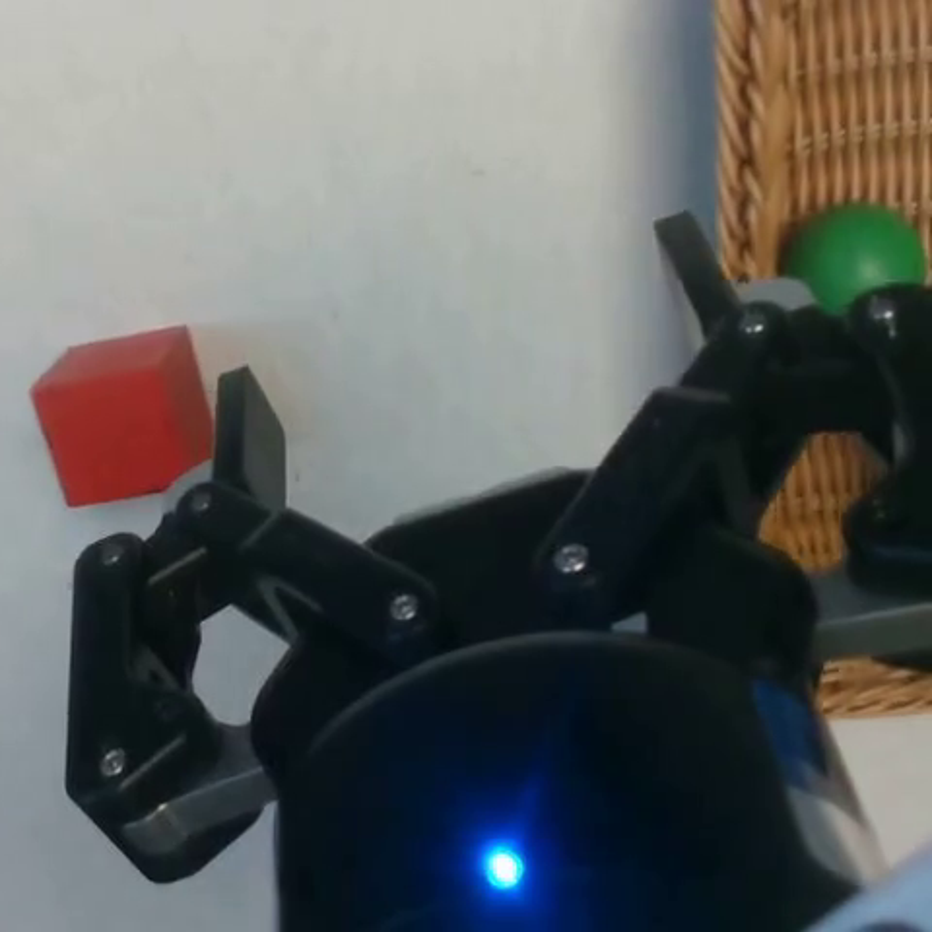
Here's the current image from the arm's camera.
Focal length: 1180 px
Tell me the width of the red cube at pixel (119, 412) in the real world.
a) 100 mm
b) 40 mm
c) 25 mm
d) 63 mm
d
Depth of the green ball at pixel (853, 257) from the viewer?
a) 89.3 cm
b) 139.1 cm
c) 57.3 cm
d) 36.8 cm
d
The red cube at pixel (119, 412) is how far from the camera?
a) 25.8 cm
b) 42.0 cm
b
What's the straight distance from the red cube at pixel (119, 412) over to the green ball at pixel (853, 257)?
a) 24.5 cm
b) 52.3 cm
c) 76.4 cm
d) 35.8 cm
a
